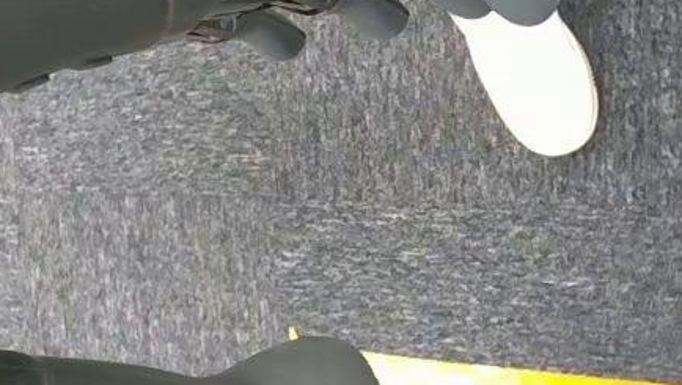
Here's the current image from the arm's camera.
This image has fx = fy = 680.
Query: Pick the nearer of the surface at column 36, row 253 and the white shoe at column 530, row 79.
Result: The white shoe at column 530, row 79.
